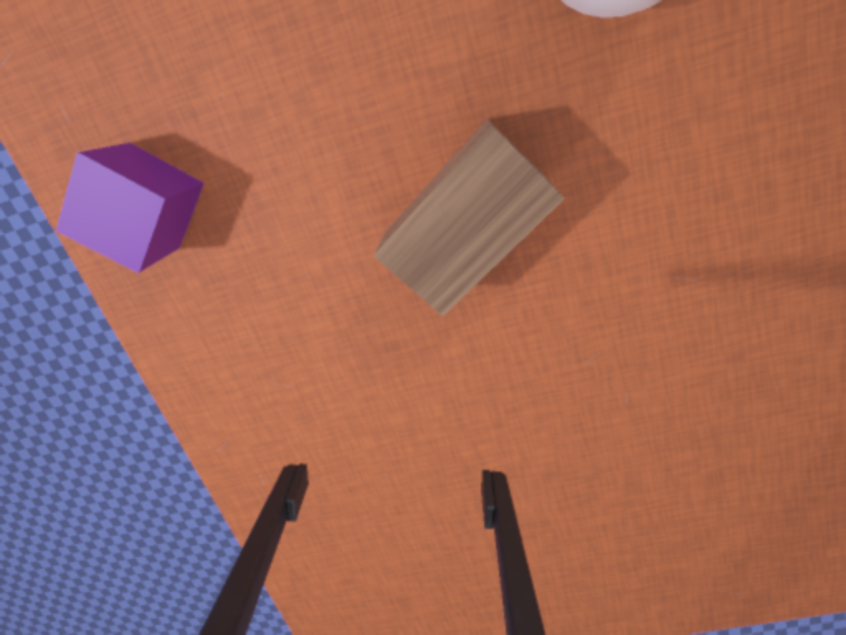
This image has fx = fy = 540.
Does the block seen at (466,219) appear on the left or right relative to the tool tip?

Horizontally, the block seen at (466,219) is offset from the gripper to the right.

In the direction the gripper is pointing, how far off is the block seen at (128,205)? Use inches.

The axial distance from the jaws to the block seen at (128,205) is 4.8 in.

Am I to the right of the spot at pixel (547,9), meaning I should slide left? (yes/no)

No.

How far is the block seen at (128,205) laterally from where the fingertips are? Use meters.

Compared with the fingertips, the block seen at (128,205) sits off to the side by 0.129 m left.

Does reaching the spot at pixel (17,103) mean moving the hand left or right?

To bring the tool in line with the spot at pixel (17,103), nudge it left.

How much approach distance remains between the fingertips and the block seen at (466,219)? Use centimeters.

For the fingertips to be even with the block seen at (466,219), the arm must advance 11.5 cm.

